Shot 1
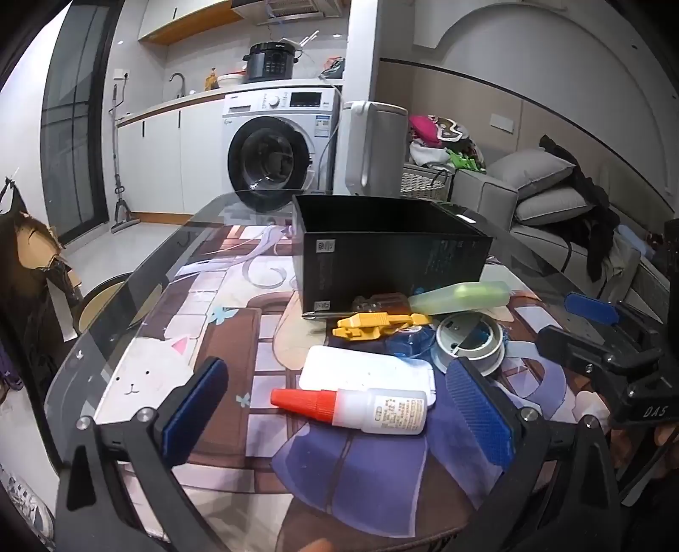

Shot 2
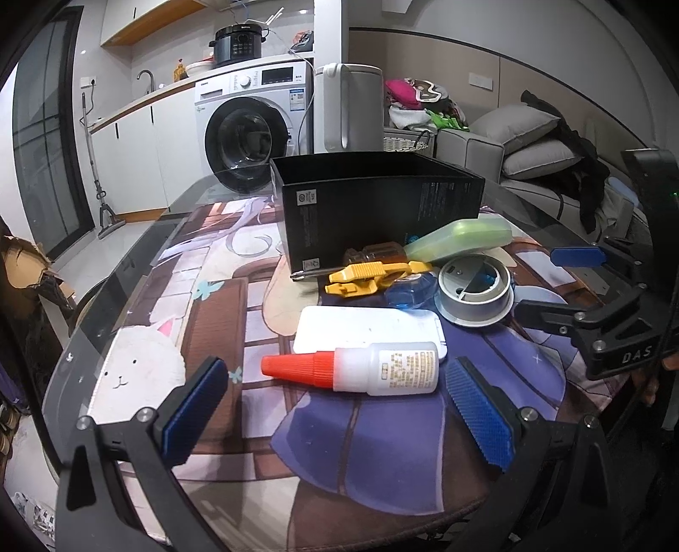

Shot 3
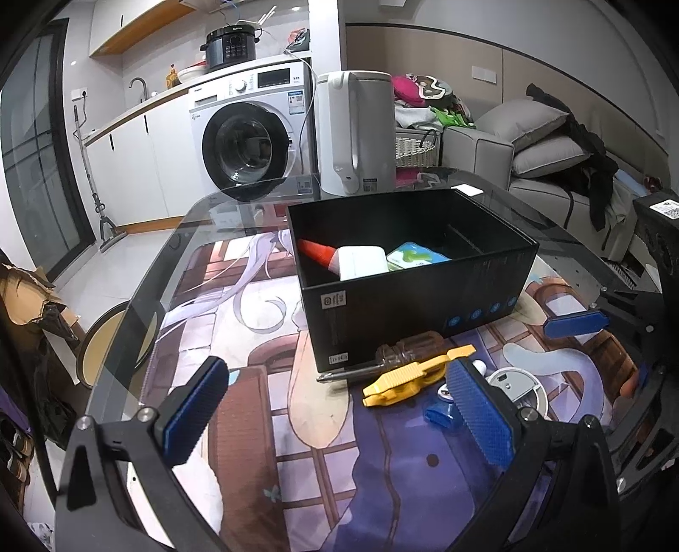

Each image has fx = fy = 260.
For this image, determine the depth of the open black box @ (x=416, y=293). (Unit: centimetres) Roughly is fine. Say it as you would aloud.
fifteen centimetres
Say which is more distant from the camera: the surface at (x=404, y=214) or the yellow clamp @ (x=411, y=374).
the surface at (x=404, y=214)
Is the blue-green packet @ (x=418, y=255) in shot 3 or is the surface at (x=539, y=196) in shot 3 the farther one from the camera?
the surface at (x=539, y=196) in shot 3
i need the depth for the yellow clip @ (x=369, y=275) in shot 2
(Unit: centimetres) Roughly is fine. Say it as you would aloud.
sixteen centimetres
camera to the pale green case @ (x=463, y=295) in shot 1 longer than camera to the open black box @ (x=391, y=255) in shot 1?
no
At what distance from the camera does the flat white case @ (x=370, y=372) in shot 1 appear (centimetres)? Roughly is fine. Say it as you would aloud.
sixteen centimetres
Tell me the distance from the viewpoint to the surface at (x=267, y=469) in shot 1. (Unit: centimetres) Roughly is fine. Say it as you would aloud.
ten centimetres
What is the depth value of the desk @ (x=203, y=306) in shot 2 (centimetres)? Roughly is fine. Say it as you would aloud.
seventeen centimetres
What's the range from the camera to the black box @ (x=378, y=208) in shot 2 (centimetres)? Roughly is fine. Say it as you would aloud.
eighteen centimetres
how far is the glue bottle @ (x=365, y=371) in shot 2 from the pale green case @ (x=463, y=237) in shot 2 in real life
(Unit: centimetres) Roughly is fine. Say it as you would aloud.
nine centimetres
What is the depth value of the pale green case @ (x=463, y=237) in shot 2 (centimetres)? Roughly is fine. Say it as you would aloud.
fourteen centimetres
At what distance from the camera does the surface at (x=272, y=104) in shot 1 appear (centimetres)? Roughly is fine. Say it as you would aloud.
one hundred two centimetres
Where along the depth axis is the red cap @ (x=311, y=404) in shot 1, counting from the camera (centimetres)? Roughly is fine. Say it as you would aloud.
thirteen centimetres
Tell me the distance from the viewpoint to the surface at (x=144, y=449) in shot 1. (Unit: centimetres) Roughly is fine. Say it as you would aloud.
four centimetres
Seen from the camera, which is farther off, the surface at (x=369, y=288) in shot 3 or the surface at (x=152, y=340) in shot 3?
the surface at (x=152, y=340) in shot 3
